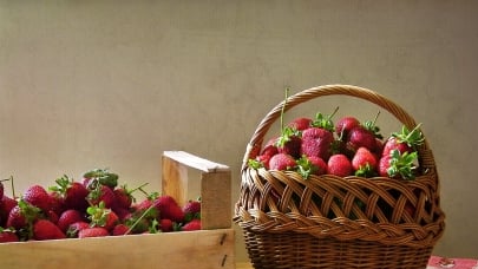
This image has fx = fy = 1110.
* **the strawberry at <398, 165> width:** 0.03 meters.
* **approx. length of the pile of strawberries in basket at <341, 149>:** 0.20 meters.
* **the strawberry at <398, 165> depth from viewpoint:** 1.26 meters.
